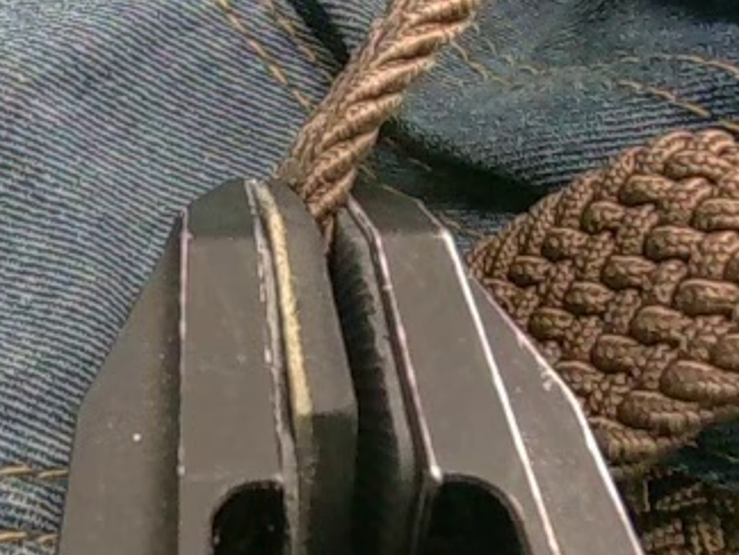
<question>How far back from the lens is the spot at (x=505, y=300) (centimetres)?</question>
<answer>8.9 cm.</answer>
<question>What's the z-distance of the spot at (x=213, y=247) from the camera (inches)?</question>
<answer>2.8 in.</answer>
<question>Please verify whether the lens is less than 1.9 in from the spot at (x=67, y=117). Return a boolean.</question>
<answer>False</answer>
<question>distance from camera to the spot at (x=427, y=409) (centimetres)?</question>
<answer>6.2 cm.</answer>
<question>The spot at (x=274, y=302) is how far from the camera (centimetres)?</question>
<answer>6.8 cm.</answer>
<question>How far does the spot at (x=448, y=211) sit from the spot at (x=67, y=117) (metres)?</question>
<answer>0.045 m.</answer>
